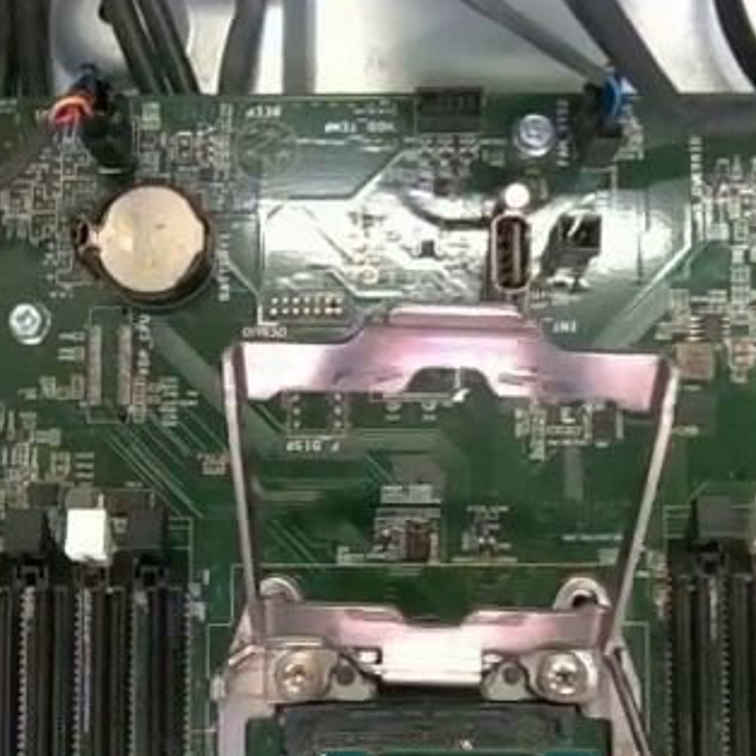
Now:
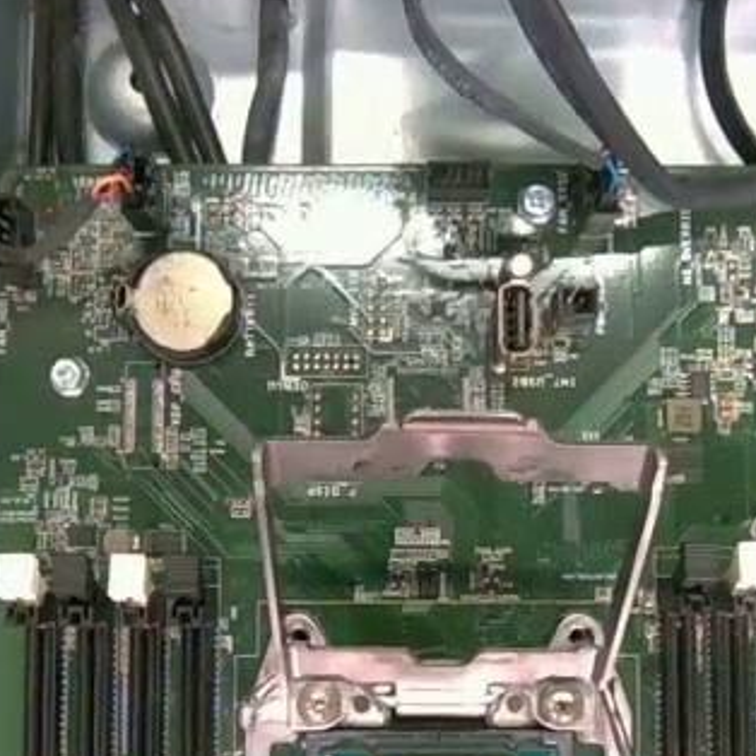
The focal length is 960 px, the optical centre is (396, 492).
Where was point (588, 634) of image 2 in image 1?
[592, 598]
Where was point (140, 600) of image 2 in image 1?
[101, 559]
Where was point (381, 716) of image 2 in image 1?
[366, 688]
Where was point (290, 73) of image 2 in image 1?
[270, 6]
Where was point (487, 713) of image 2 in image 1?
[482, 685]
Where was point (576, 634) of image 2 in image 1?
[579, 599]
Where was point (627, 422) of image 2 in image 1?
hidden
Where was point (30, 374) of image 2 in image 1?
out of view
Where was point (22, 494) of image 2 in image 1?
out of view
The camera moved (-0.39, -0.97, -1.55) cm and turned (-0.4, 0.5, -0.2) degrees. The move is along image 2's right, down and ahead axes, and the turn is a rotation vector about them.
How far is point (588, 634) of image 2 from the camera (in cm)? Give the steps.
In image 1: (592, 598)
Lens distortion: small
With the camera's turn undone = (592, 598) rotated by (0.4, -0.5, 0.2) degrees = (583, 592)
Shift in y = 592 - 634 = -42 px
Pixels from centre = 592 - 492 = 100 px
Depth = (focal length * move down - pixels from centre * move ahead) / shift = (960 * (-0.97) - 100 * (-1.55)) / (-42) = (-931.2 - (-155)) / (-42) = -776.2 / (-42) = 18.5 cm
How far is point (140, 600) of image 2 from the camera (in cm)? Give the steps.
In image 1: (101, 559)
Lens distortion: small
With the camera's turn undone = (101, 559) rotated by (0.4, -0.5, 0.2) degrees = (92, 551)
Shift in y = 551 - 600 = -49 px
Pixels from centre = 551 - 492 = 59 px
Depth = (focal length * move down - pixels from centre * move ahead) / shift = (960 * (-0.97) - 59 * (-1.55)) / (-49) = (-931.2 - (-91.45)) / (-49) = -839.75 / (-49) = 17.1 cm
